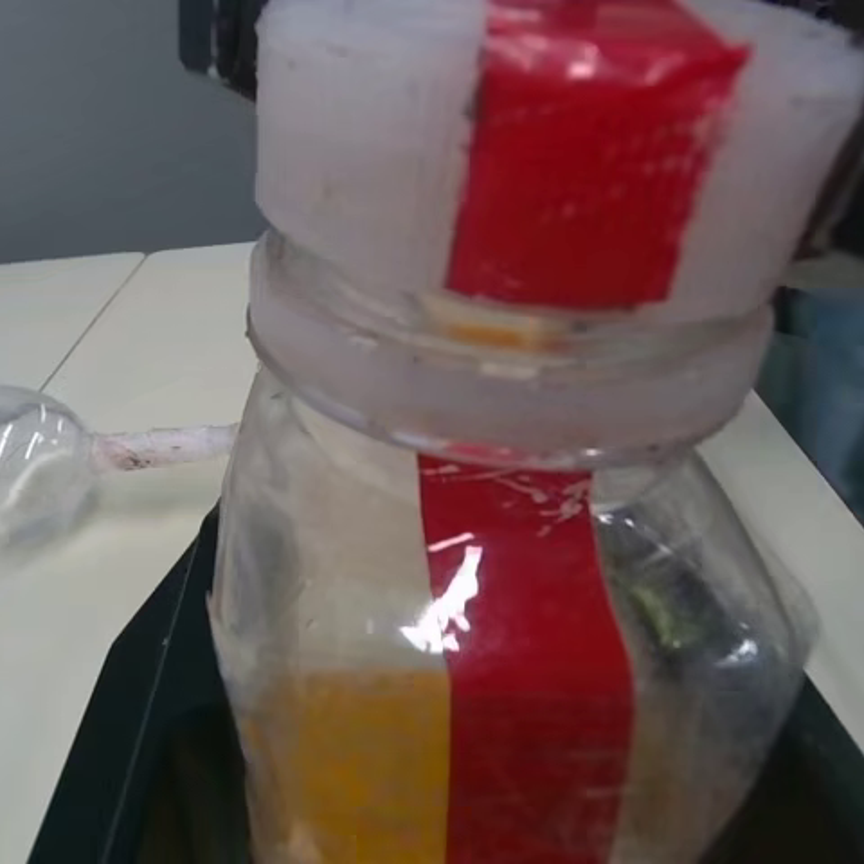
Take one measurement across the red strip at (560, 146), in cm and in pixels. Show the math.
Physical size ≈ 2.2 cm
Endpoints: (473, 133), (704, 169)
Size in the image = sqrt((704 - 473)^2 + (169 - 133)^2) = 234 px
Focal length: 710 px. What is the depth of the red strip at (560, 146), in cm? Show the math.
Depth = focal length * physical size / size in the image = 710 * 2.2 / 234 = 6.7 cm
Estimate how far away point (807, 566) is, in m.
0.257
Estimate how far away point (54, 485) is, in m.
0.288
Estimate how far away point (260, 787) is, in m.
0.062
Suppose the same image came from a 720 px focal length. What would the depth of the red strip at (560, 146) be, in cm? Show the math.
Depth = focal length * physical size / size in the image = 720 * 2.2 / 234 = 6.8 cm
